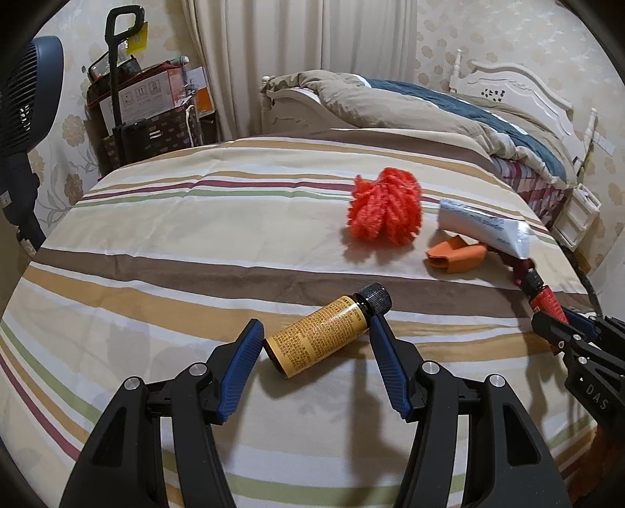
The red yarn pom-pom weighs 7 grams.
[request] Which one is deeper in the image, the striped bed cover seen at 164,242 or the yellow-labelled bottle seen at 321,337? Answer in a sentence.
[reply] Of the yellow-labelled bottle seen at 321,337 and the striped bed cover seen at 164,242, the more distant from the viewpoint is the striped bed cover.
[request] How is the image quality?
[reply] The photo is fairly sharp and evenly lit, with soft shadows on the fabric.
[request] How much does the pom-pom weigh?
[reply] The pom-pom weighs 7 grams.
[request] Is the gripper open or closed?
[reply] Open, around a bottle
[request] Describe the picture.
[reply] A black gripper with blue pads reaches around a small bottle on a striped cloth, with a red yarn pom-pom, a tube and other items nearby and a bed in the background.
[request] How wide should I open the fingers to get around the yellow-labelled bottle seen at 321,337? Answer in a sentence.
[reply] To grasp the yellow-labelled bottle seen at 321,337, the gripper must open about 22 millimeters.
